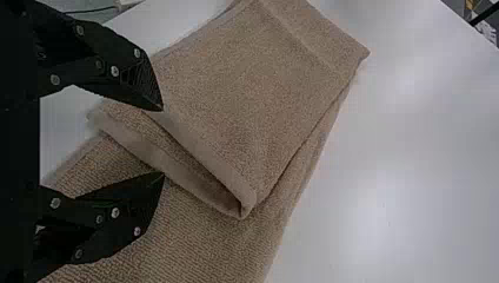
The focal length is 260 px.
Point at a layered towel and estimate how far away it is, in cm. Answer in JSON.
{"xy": [255, 76], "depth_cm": 28.2}
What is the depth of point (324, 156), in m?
0.279
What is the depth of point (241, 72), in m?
0.278
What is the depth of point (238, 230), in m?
0.206
